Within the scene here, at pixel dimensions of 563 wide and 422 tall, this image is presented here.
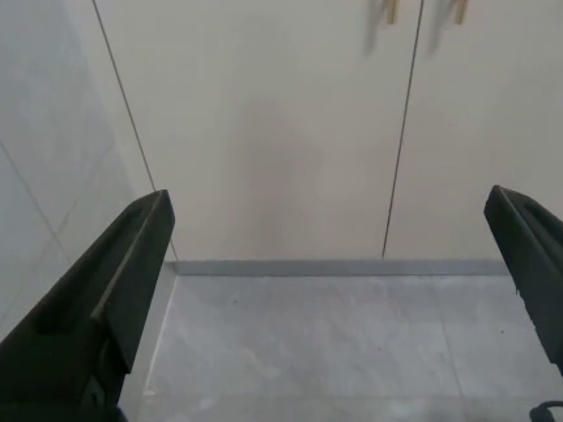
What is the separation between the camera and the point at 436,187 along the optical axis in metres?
0.705

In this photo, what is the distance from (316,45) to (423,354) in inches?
23.27

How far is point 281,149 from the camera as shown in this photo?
0.662 m

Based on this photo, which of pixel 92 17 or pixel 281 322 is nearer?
pixel 92 17

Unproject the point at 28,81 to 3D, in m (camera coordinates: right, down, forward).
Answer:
(-0.271, -0.138, 0.469)

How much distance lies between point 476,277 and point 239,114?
641 millimetres

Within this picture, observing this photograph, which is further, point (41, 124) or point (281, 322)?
point (281, 322)

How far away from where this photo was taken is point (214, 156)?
0.672 m

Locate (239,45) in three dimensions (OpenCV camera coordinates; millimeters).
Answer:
(-54, -213, 556)

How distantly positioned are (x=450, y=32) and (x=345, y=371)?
1.935 feet

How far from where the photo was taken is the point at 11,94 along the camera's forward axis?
44.3 cm

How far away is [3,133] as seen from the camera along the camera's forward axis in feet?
1.426

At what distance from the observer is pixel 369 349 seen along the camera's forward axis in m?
0.816

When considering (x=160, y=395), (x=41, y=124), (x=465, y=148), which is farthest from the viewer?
(x=160, y=395)

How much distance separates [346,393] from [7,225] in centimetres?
59.2

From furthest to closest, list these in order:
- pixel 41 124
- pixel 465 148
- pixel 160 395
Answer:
pixel 160 395
pixel 465 148
pixel 41 124

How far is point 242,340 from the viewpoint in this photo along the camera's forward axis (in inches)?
33.38

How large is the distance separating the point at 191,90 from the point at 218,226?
264 millimetres

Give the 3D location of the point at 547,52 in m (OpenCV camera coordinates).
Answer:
(0.351, -0.208, 0.549)

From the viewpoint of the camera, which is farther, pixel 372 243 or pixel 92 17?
pixel 372 243

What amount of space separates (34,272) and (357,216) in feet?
1.616

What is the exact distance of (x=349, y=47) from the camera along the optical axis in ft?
1.816

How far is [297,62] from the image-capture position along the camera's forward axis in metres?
0.569
